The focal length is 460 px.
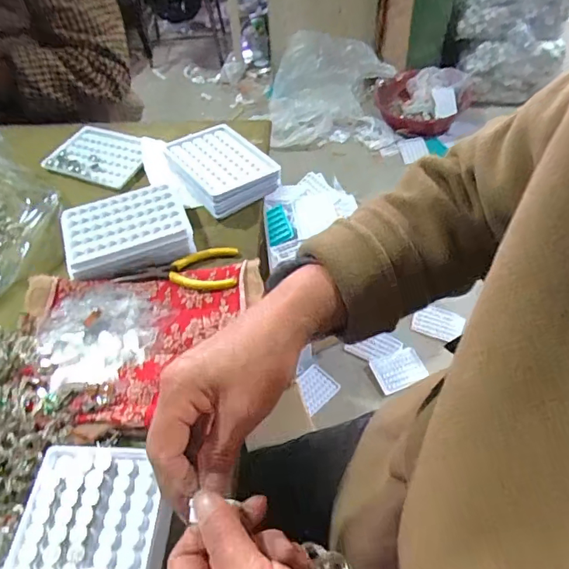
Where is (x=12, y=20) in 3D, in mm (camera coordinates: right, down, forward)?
(-426, -414, 727)

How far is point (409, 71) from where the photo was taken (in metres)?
1.871

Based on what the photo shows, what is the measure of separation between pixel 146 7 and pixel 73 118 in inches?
53.86

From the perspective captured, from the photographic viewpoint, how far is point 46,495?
32.7 cm

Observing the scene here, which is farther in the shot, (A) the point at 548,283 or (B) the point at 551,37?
(B) the point at 551,37

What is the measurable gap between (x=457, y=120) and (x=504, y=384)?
178.2 cm

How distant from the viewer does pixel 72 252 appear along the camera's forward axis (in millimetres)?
467

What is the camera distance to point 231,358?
0.276m

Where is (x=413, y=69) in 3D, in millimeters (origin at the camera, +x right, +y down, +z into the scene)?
(523, -871, 1882)

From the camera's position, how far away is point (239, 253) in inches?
19.84

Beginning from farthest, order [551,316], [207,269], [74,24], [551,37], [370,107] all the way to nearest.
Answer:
[370,107] → [551,37] → [74,24] → [207,269] → [551,316]

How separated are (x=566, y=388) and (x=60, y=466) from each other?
0.330 meters

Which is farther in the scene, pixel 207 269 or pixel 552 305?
pixel 207 269

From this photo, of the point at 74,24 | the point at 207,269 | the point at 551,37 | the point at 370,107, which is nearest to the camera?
the point at 207,269

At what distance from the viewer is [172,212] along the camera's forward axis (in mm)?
497

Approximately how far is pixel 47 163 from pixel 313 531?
563 millimetres

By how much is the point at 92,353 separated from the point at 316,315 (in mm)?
229

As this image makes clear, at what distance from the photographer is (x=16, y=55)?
71.5 cm

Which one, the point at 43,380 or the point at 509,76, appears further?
the point at 509,76

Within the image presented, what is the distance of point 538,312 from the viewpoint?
19.1 centimetres

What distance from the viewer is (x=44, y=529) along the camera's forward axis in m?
0.312

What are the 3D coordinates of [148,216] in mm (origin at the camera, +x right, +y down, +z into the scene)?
(-146, -73, 497)

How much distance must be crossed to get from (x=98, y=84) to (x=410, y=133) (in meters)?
1.329
